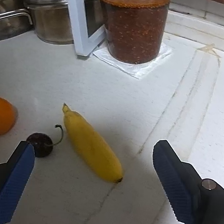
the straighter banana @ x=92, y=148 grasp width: 3 centimetres.
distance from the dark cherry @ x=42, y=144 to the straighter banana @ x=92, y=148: 5 centimetres.
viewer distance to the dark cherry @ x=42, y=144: 20 centimetres.
